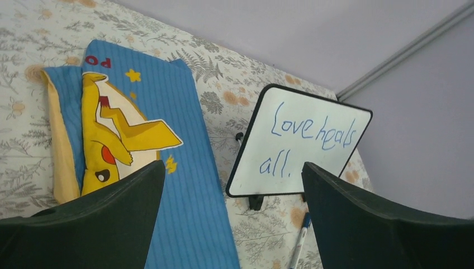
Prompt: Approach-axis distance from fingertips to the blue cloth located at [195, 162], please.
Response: 16.1 centimetres

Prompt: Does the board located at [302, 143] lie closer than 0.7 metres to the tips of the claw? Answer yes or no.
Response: Yes

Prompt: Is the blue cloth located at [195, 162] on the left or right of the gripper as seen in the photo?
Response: Left

